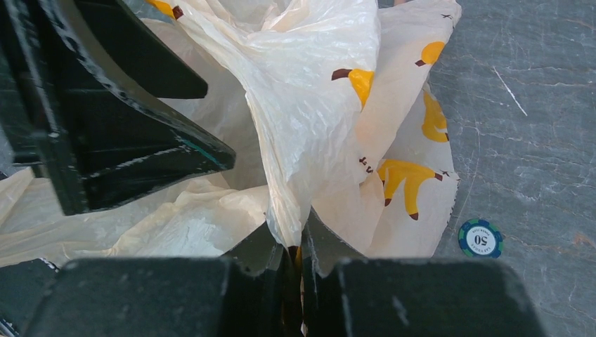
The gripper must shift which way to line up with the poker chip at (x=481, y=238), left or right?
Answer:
right
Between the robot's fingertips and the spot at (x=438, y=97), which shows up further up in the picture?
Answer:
the spot at (x=438, y=97)
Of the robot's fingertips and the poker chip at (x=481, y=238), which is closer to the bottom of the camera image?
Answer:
the poker chip at (x=481, y=238)
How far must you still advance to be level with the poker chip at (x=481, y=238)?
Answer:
5 cm
